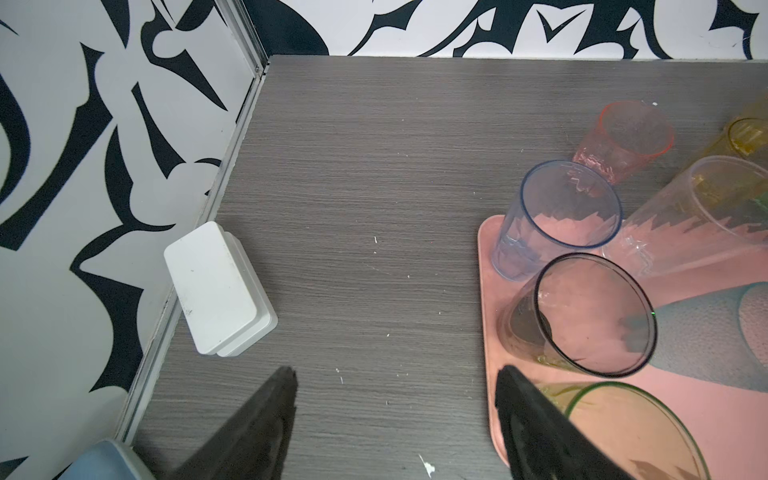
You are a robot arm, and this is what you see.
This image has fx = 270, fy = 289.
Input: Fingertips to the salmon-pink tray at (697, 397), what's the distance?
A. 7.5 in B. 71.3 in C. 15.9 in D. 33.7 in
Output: C.
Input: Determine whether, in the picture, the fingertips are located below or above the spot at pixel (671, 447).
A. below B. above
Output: B.
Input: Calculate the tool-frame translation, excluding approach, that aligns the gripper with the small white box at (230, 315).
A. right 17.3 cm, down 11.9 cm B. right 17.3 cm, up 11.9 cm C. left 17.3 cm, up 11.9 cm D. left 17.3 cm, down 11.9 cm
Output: D.
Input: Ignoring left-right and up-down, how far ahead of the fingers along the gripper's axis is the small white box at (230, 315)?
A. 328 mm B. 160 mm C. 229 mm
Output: B.
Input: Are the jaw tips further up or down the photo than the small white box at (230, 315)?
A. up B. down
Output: B.
